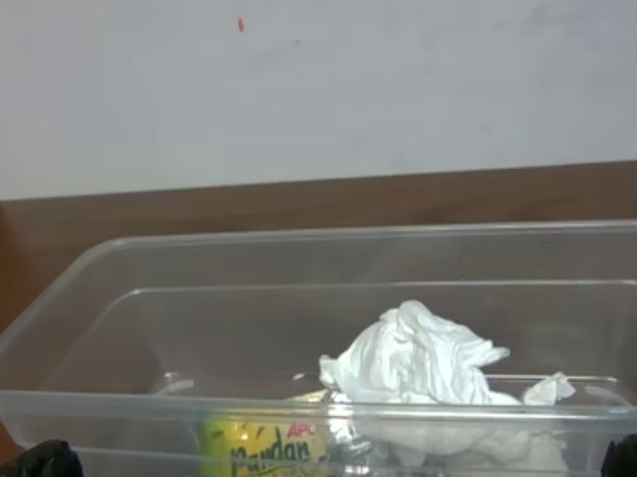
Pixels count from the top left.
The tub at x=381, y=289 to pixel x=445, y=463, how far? Approx. 0.105 m.
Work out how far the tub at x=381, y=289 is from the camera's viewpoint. Approx. 0.320 m.
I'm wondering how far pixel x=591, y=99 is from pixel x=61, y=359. Approx. 0.500 m.
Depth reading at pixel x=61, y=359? Approx. 0.302 m.
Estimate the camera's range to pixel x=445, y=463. Approx. 0.242 m.
